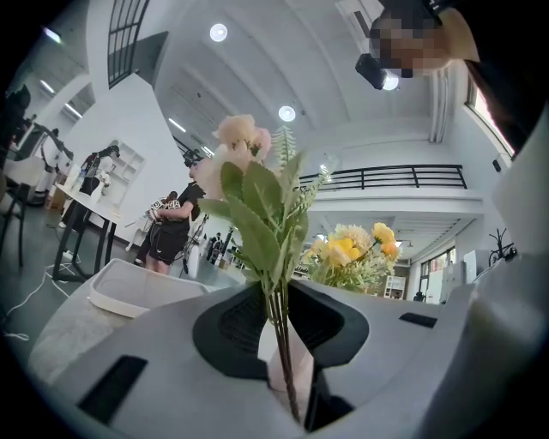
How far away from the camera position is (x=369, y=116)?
2.980m

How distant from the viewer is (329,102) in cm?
318.7

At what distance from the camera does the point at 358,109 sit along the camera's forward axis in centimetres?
293.8

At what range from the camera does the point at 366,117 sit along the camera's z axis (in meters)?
3.078

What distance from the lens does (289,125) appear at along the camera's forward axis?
4499 millimetres

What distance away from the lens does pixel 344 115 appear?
3401 millimetres

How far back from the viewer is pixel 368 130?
10.747 feet

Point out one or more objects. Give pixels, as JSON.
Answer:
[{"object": "blooms", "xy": [240, 138]}]
